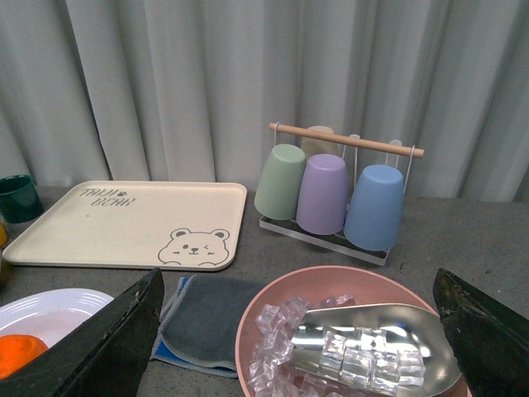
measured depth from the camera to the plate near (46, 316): 16.5 inches
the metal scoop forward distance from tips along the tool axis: 5.1 inches
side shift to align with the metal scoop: 5.0 inches right
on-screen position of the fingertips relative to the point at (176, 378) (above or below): above
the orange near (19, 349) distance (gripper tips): 14.7 inches
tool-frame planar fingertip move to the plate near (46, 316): 11.4 inches left, 10.5 inches down
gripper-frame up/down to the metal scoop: 7.1 inches down
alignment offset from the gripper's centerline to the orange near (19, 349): 10.3 inches left, 9.0 inches down
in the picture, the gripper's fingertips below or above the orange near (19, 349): above
